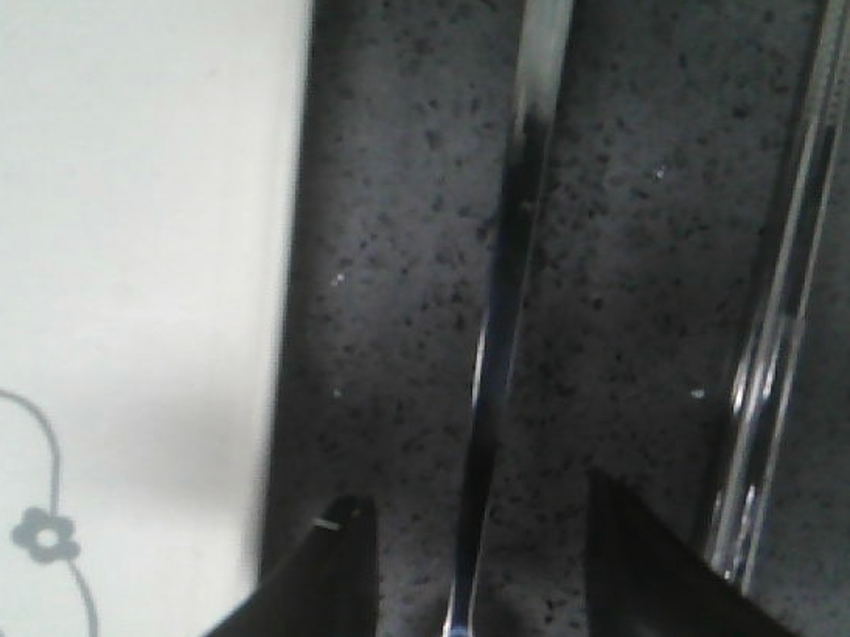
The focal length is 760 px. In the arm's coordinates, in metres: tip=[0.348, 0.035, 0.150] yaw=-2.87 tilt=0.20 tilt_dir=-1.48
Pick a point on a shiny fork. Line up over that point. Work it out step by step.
Shiny fork: pixel (499, 344)
Going straight down, the gripper lands at: (483, 476)
Gap right in the image ≈ 0.004 m
Gap up in the image ≈ 0.026 m
Image right, in the arm's axes = (cos(yaw), sin(yaw)) = (cos(-2.87), sin(-2.87)) = (-0.963, -0.268)
Image up, in the arm's axes = (-sin(yaw), cos(yaw)) = (0.268, -0.963)
Move = gap right × image right + gap up × image up = 0.004 × (-0.963, -0.268) + 0.026 × (0.268, -0.963) = (0.003, -0.026) m
New position = tip + move = (0.348, 0.035) + (0.003, -0.026) = (0.351, 0.009) m
Distance to move = √(0.003² + (-0.026)²) = 0.026 m
Lined up before the move (within 0.02 m)? 0.026 ≥ 0.02, so no
